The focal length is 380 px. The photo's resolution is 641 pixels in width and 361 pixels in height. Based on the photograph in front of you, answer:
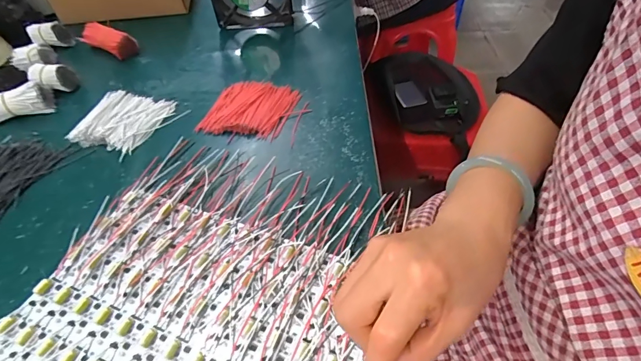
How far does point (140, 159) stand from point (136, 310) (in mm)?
183

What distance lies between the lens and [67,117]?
1.576 feet

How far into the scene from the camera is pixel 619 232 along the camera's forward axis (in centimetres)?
20.7

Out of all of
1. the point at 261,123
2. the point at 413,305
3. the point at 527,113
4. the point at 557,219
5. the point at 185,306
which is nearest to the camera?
the point at 413,305

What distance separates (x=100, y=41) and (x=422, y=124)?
0.584 m

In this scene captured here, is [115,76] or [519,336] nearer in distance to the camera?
[519,336]

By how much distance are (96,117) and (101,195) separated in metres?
0.113

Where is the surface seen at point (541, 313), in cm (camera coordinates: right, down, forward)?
(17.4, 10.5, 30.0)

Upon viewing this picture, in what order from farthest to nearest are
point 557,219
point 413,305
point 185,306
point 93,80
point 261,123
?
point 93,80, point 261,123, point 185,306, point 557,219, point 413,305

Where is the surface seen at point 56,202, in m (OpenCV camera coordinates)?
(-0.267, 0.023, 0.385)

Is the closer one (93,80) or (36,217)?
(36,217)

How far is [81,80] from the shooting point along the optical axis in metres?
0.517

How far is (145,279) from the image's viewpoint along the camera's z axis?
1.051 feet

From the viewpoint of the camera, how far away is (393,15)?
3.693ft

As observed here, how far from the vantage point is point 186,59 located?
0.558 meters

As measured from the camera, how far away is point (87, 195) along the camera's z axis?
1.282ft

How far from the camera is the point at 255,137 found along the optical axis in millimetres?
438

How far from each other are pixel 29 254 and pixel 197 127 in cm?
20.6

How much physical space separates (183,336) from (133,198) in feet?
0.519

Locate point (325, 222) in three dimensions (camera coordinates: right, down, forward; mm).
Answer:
(5, 39, 351)

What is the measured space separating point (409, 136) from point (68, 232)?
586 mm

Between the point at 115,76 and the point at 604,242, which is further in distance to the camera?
the point at 115,76

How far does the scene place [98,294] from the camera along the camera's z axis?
0.314m
